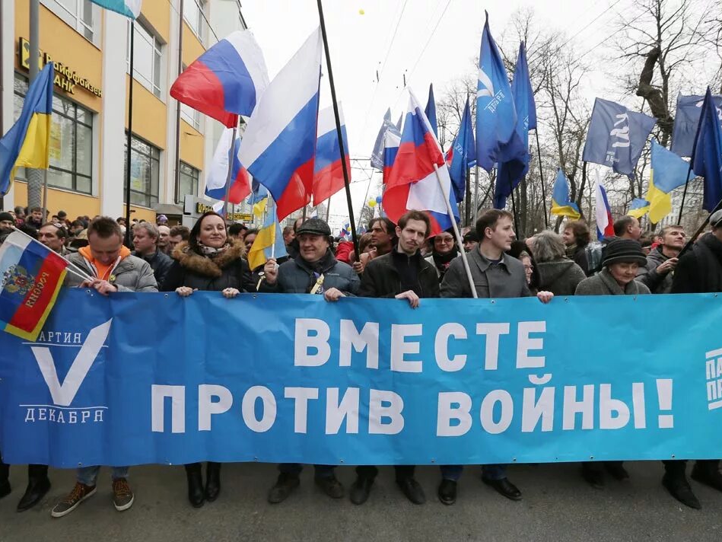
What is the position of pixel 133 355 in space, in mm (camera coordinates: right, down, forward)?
(-1495, 559, 3178)

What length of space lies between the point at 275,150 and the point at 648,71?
814 inches

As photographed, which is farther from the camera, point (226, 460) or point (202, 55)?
point (202, 55)

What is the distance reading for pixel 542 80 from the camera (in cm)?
2612

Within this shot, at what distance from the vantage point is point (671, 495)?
3245 millimetres

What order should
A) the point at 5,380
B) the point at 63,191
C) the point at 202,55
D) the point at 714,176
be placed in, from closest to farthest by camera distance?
the point at 5,380
the point at 202,55
the point at 714,176
the point at 63,191

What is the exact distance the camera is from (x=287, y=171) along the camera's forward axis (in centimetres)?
368

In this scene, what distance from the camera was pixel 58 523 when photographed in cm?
299

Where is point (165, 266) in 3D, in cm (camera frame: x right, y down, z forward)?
(-199, -4, 492)

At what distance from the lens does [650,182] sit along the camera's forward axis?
748 cm

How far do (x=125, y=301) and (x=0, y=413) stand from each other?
1.05m

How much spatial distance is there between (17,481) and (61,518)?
69cm

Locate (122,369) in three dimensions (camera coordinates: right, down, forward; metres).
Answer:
(-1.56, 0.65, 3.17)

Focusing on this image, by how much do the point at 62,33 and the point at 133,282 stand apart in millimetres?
14086

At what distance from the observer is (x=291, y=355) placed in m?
3.18

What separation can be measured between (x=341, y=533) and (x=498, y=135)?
158 inches

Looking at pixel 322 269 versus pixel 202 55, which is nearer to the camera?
pixel 322 269

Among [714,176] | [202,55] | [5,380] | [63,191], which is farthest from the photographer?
[63,191]

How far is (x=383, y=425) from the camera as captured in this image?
3168 millimetres

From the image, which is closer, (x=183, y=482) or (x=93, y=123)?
(x=183, y=482)

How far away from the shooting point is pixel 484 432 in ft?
10.3

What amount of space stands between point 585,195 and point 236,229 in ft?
138

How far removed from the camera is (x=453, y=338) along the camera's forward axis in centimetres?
313
